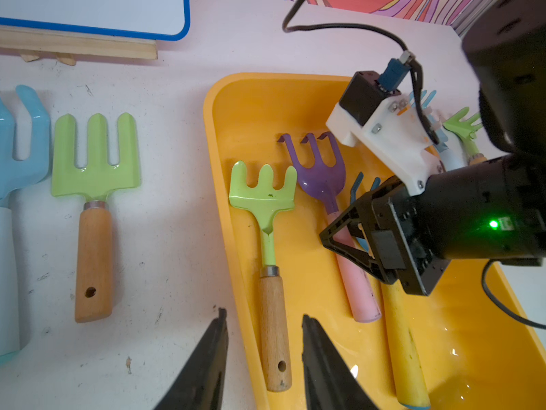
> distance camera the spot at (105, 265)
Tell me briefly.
From the viewpoint of this photo, the spot at (105, 265) is 0.171m away.
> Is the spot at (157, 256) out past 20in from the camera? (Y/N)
N
